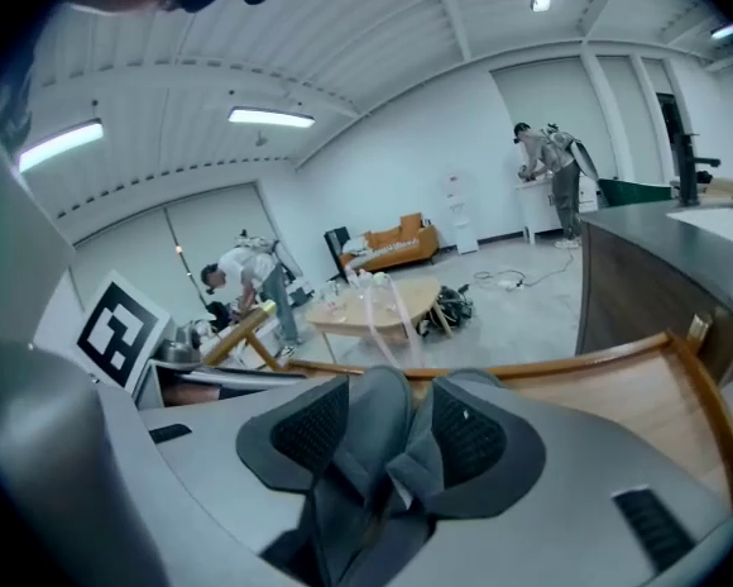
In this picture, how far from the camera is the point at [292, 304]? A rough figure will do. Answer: 12 ft or so.
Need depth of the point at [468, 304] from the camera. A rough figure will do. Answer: Roughly 4 ft.
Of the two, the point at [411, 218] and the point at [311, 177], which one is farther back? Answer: My answer is the point at [311, 177].
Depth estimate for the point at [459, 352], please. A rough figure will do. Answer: 3 ft, roughly.
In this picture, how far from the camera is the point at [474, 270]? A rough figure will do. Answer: Roughly 6 ft.
